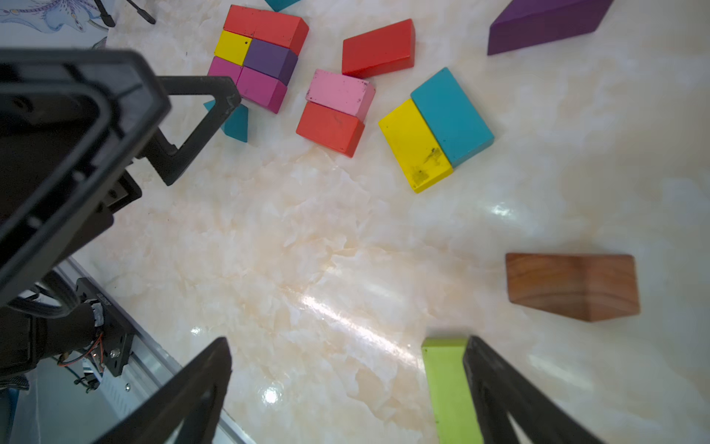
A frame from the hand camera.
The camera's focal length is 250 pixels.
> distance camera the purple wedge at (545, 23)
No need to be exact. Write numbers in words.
Six inches
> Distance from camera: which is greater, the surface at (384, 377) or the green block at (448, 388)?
The surface at (384, 377)
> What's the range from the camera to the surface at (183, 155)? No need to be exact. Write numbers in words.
Seven inches
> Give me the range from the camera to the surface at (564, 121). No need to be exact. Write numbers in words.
Six inches
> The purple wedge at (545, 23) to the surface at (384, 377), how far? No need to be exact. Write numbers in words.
Ten inches
